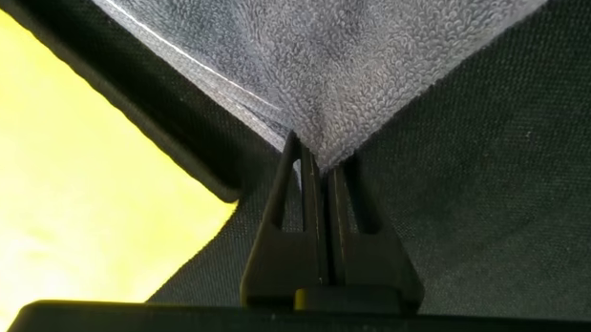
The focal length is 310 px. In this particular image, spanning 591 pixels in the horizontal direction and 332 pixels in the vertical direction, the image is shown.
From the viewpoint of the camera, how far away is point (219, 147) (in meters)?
0.128

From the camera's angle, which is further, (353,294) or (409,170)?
(409,170)

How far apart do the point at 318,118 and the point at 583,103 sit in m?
0.090

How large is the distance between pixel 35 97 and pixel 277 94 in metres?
0.097

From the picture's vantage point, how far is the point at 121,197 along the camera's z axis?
0.446 feet

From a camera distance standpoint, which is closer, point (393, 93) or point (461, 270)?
point (393, 93)

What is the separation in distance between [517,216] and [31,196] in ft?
0.708

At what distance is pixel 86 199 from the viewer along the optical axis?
13.9cm

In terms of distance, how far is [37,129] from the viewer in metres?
0.126

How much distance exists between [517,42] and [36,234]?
224 millimetres

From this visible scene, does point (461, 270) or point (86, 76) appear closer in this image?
point (86, 76)

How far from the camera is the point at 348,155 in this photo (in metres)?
0.114

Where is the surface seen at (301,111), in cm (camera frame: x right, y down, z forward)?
(0.2, -2.1, 11.8)

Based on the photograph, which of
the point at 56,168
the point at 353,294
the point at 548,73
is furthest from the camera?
the point at 56,168

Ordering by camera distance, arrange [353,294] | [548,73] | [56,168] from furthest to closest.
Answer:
[56,168], [548,73], [353,294]

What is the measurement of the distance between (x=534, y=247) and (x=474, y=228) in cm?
2.7

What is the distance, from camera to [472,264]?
139 mm

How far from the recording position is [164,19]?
11.2 cm

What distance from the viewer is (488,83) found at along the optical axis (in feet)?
0.357

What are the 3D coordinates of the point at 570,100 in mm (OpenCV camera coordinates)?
(94, -22, 107)

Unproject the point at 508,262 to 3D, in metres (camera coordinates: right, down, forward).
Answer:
(0.094, 0.043, 0.137)

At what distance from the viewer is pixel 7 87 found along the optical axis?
0.119m

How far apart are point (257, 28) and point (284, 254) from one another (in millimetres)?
79
